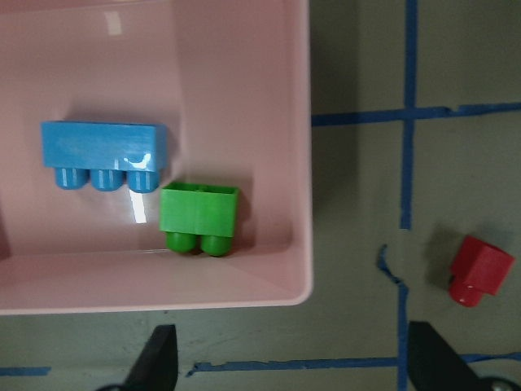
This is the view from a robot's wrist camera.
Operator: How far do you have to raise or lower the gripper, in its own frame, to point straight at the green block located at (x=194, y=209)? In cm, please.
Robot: up 2.8
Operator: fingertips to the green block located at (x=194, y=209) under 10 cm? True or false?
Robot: False
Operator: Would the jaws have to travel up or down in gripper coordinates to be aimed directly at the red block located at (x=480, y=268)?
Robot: down
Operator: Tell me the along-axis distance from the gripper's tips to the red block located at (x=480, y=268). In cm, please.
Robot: 16.0
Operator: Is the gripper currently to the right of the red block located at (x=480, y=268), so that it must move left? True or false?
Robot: False
